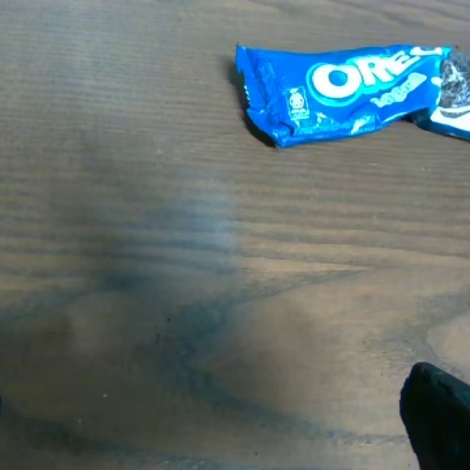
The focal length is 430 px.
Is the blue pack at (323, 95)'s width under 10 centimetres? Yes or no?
yes
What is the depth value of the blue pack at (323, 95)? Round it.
roughly 9 inches
